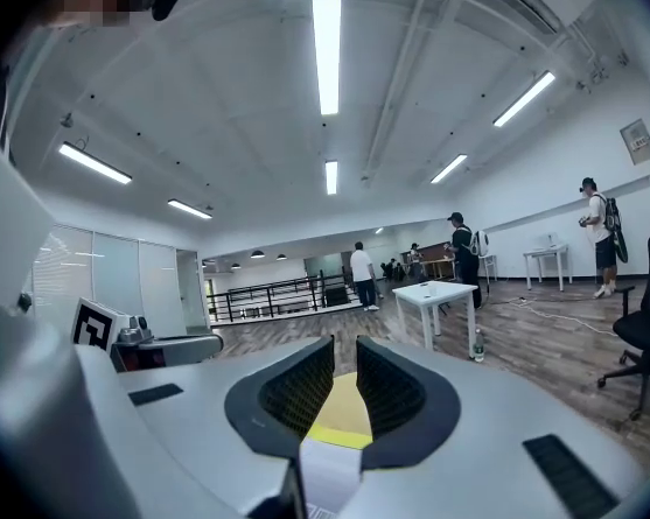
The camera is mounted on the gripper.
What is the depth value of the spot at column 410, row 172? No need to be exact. 13 feet.
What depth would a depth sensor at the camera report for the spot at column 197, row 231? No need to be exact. 16 feet.
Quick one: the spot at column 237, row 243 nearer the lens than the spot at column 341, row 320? Nope.
